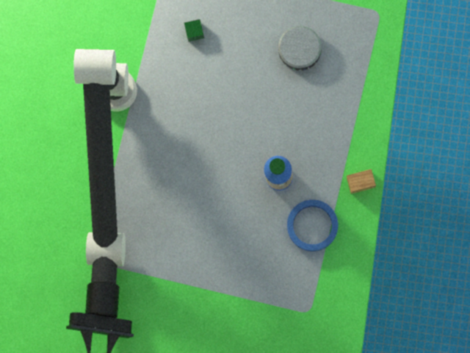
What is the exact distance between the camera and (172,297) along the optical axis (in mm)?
3199

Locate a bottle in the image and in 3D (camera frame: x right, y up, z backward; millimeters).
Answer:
[278, 173], at (82, 6, -3065)

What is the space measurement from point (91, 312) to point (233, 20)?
654 mm

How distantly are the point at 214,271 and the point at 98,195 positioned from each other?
295mm

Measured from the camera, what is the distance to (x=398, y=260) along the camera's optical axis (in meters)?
3.87

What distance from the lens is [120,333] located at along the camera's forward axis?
10.256 ft

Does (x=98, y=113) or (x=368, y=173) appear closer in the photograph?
(x=98, y=113)

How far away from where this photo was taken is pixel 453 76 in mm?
3923

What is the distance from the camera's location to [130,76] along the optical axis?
3.23 meters

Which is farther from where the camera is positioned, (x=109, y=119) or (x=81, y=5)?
(x=81, y=5)

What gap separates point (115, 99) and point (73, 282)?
37.0cm

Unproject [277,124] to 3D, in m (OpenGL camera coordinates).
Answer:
(0.084, 0.103, -3.234)

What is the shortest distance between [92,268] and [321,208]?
0.46m

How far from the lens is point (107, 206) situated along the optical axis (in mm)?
3083

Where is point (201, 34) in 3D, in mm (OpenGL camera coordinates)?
(-66, 282, -3234)

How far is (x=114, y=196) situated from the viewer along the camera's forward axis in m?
3.09

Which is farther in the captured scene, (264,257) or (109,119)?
(264,257)

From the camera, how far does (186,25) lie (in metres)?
3.24
